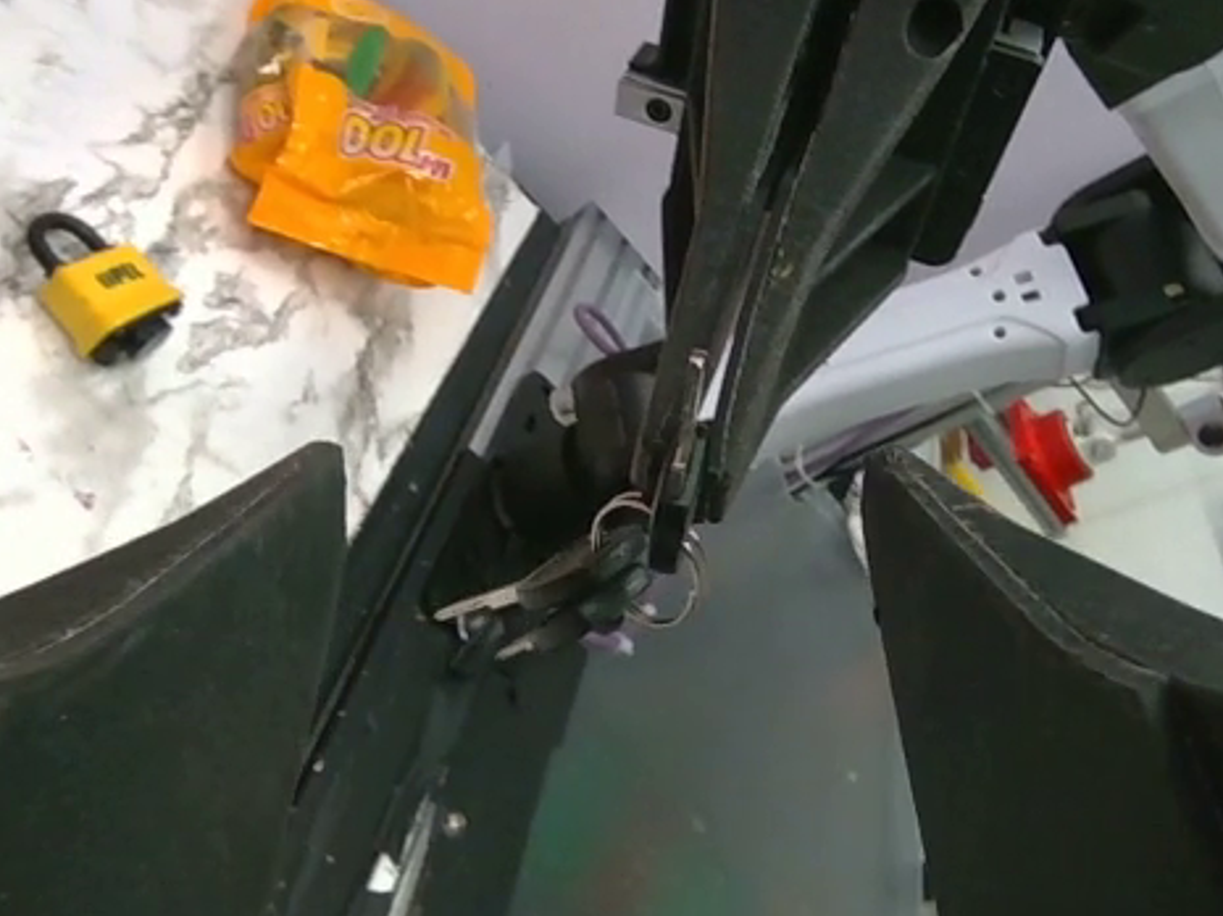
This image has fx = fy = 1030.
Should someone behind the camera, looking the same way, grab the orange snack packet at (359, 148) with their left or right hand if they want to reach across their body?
Right
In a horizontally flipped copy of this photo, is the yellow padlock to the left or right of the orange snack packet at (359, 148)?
Right
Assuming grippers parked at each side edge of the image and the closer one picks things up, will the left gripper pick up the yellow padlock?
Yes
